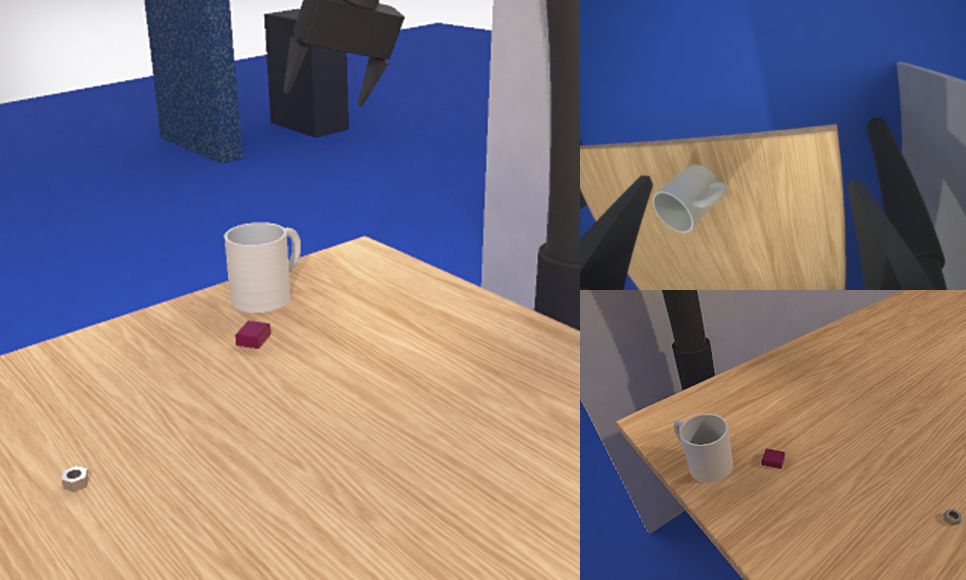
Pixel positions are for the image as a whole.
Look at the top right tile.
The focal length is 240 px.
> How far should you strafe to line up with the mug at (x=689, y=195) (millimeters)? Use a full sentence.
The left/right gap between the gripper fingers and the mug at (x=689, y=195) measures 91 millimeters left.
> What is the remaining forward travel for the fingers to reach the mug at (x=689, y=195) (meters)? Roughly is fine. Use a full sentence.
Looking down the gripper's axis, the fingertips are behind the mug at (x=689, y=195) by 0.12 meters.
